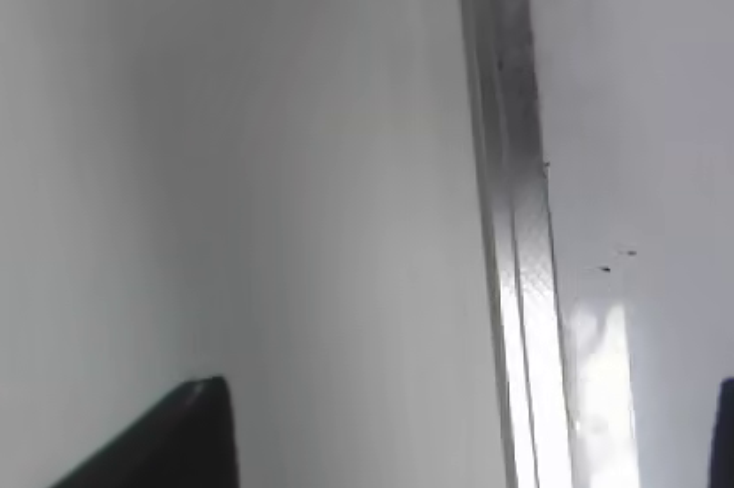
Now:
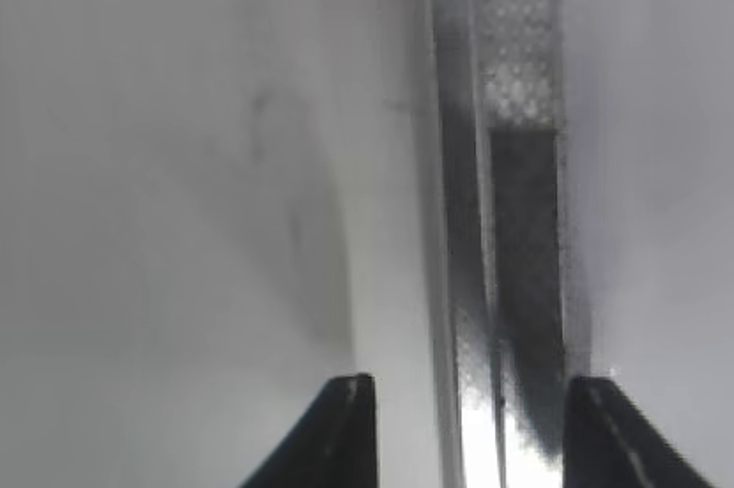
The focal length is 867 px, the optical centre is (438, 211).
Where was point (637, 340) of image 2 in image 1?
[568, 34]
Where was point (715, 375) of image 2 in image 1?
[610, 53]
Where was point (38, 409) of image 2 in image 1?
[276, 76]
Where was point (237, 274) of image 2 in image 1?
[372, 2]
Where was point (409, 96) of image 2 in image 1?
out of view
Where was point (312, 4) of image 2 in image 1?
out of view
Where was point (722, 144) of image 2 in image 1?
out of view
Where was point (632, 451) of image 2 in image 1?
on the gripper
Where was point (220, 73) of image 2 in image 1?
out of view
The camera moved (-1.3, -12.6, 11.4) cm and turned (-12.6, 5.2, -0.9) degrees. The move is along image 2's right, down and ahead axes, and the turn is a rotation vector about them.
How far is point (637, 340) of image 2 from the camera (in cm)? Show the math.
Same point in image 1: (568, 34)
Lens distortion: small
With the camera's turn undone = (568, 34) rotated by (12.6, -5.2, 0.9) degrees = (499, -173)
Parallax in y = -173 - 340 = -513 px
Pixels from centre = -173 - 211 = -384 px
Depth = (focal length * move down - pixels from centre * move ahead) / parallax = (867 * (-12.6) - (-384) * 11.4) / (-513) = (-10924.2 - (-4377.6)) / (-513) = -6546.6 / (-513) = 12.8 cm
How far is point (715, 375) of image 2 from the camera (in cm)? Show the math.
Same point in image 1: (610, 53)
Lens distortion: small
With the camera's turn undone = (610, 53) rotated by (12.6, -5.2, 0.9) degrees = (542, -150)
Parallax in y = -150 - 375 = -525 px
Pixels from centre = -150 - 211 = -361 px
Depth = (focal length * move down - pixels from centre * move ahead) / parallax = (867 * (-12.6) - (-361) * 11.4) / (-525) = (-10924.2 - (-4115.4)) / (-525) = -6808.8 / (-525) = 13.0 cm
